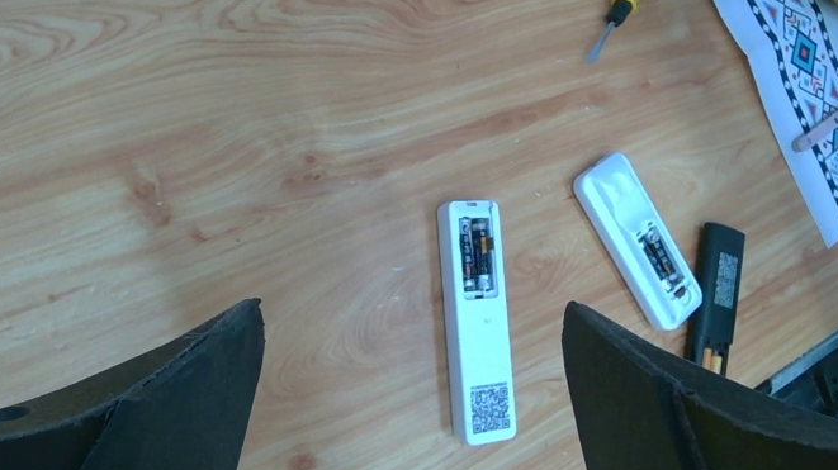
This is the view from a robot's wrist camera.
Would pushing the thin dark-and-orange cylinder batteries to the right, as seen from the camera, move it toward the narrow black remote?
yes
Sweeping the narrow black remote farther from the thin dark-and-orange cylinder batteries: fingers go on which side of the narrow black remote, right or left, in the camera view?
left
